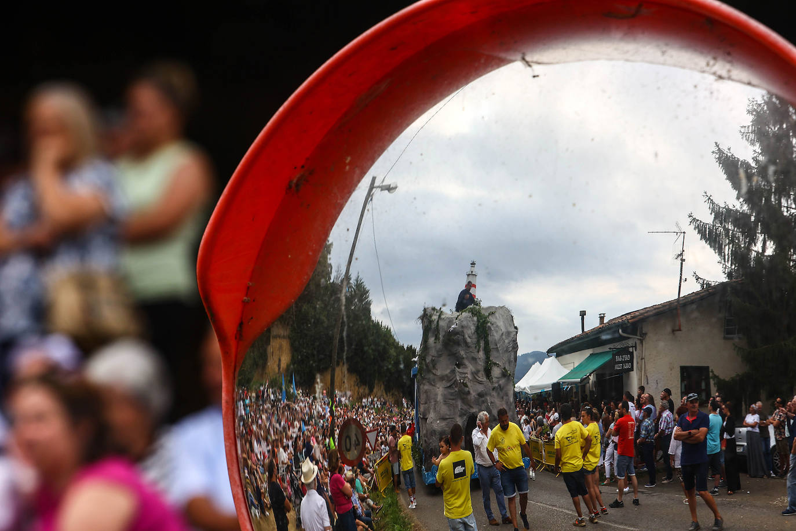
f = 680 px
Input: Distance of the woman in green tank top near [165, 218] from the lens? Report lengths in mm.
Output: About 2483 millimetres.
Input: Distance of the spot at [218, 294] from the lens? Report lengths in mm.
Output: About 895 millimetres.
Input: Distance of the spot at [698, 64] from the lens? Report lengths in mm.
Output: About 773 millimetres.
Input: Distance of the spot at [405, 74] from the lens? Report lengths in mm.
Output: About 864 millimetres.
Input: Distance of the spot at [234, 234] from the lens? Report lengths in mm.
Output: About 871 millimetres.
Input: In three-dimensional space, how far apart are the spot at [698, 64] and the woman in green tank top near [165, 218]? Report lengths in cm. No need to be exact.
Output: 208 centimetres
